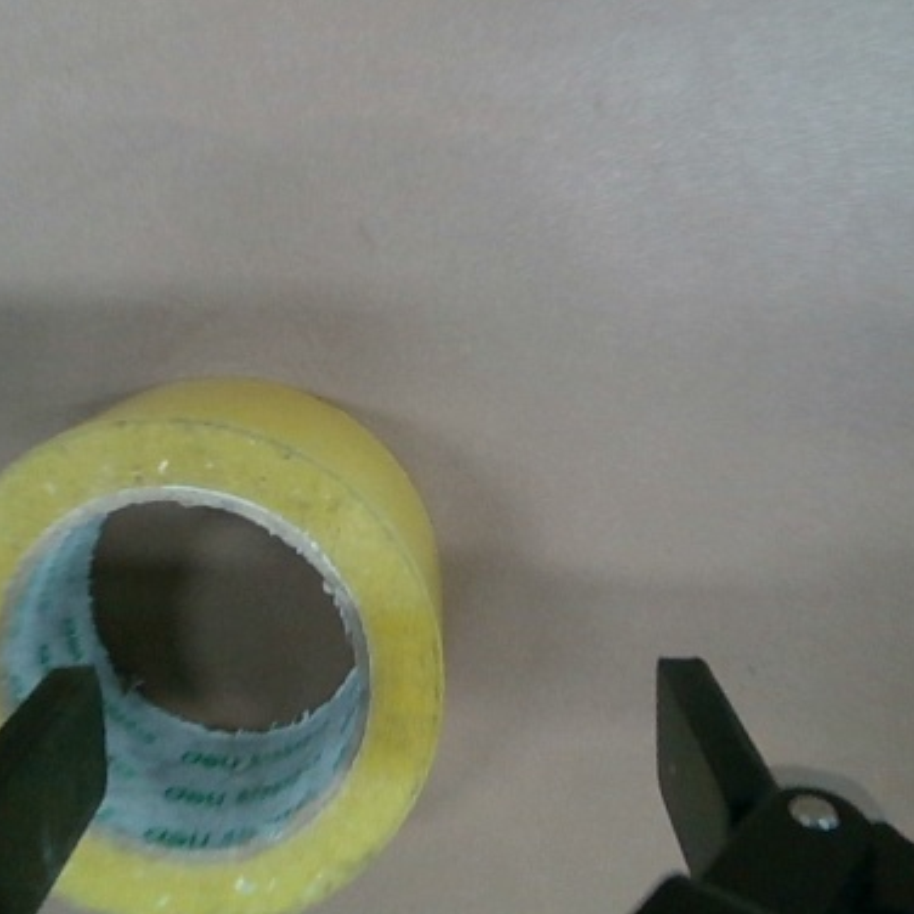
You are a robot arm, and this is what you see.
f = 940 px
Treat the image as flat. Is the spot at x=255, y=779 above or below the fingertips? The spot at x=255, y=779 appears below the fingertips in the image.
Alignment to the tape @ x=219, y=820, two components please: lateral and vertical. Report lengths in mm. To point right at the tape, I need to shift 37mm to the left and 48mm down.
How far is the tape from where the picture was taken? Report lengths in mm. The tape has a depth from the camera of 201mm.
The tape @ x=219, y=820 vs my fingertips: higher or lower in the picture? The tape @ x=219, y=820 is lower in the picture.
